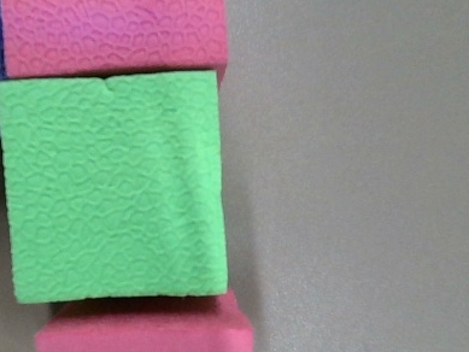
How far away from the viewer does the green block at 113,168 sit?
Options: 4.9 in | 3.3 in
4.9 in
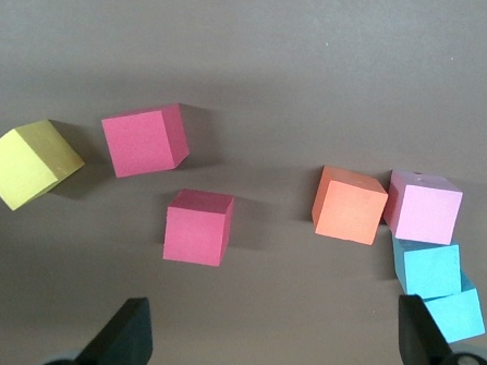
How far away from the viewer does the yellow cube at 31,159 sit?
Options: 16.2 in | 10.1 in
16.2 in
